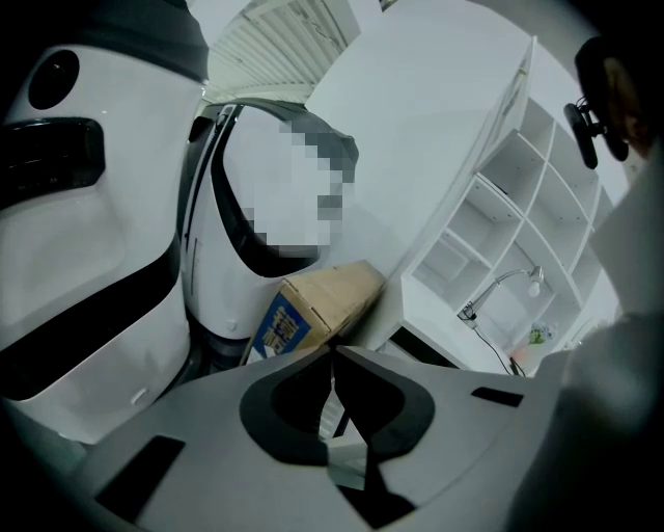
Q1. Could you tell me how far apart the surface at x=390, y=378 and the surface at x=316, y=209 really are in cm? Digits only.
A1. 48.1

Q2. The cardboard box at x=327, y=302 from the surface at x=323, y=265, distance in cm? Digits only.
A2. 67.6

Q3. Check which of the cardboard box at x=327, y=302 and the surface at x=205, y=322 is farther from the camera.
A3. surface at x=205, y=322

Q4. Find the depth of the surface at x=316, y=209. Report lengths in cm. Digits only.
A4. 47.8

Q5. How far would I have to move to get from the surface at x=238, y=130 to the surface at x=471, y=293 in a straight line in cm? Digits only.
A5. 97.0

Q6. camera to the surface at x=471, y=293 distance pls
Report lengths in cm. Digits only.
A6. 50.5

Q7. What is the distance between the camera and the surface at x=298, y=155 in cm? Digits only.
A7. 33.3

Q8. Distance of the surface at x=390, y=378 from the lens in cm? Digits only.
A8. 6.1

